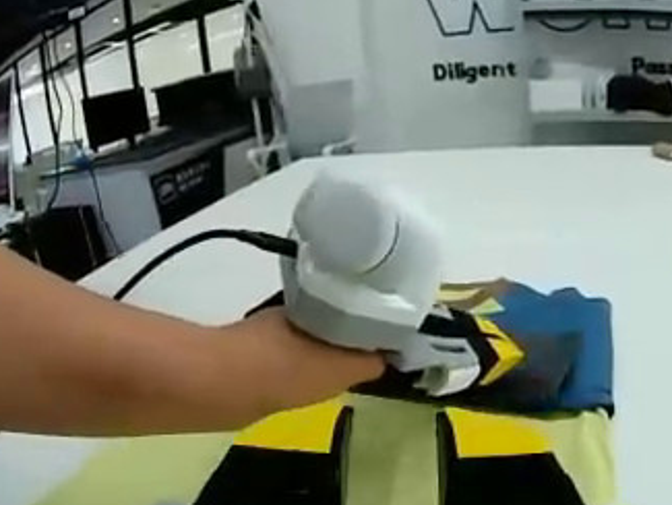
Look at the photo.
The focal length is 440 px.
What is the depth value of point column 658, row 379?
25.8 cm
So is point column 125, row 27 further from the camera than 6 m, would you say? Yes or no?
no
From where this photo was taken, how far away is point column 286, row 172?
115.3 cm
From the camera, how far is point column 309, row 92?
241.2 cm
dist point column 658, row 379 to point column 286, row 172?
102.1 cm
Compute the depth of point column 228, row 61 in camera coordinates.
350.7 cm
